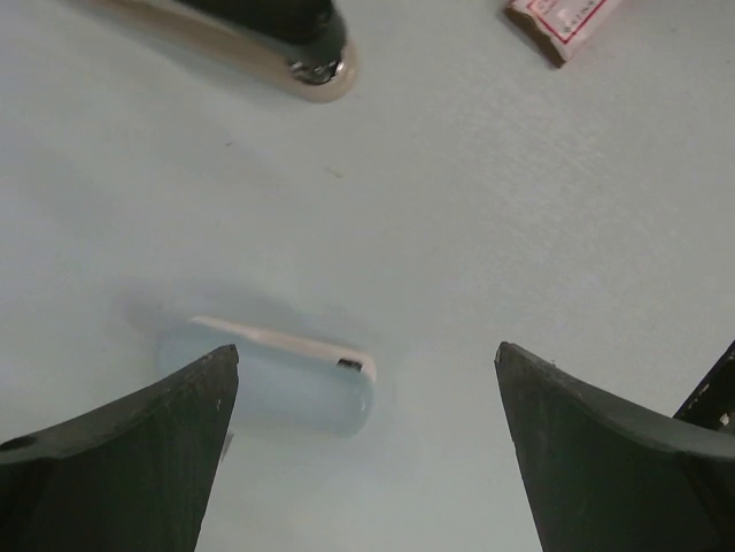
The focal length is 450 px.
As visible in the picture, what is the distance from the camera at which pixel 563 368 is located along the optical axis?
250mm

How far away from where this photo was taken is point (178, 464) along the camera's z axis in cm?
9.9

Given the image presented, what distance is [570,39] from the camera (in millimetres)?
211

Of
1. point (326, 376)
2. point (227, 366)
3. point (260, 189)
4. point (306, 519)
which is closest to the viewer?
point (227, 366)

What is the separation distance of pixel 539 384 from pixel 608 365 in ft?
0.56

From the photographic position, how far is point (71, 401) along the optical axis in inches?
10.03

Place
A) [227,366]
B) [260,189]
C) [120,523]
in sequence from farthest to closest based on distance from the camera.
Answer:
[260,189] → [227,366] → [120,523]

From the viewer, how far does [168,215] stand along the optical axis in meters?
0.23

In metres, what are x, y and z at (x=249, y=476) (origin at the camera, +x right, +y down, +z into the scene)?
(-0.072, 0.116, 0.263)

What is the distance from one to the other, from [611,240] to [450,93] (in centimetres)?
11.4

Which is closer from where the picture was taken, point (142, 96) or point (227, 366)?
point (227, 366)

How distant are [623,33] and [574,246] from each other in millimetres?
105

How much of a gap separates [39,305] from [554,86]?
11.64 inches

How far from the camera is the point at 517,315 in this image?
244 mm

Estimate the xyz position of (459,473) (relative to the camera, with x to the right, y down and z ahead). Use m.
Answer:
(0.052, 0.114, 0.263)

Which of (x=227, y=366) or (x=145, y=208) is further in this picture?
(x=145, y=208)

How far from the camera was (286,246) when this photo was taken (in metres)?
0.24

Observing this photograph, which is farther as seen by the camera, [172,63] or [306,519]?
[306,519]

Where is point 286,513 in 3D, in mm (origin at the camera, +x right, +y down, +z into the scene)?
(-51, 140, 267)

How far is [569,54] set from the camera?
0.21 metres

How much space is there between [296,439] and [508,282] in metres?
0.15

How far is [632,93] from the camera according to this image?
222 millimetres

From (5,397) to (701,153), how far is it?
40.2 cm
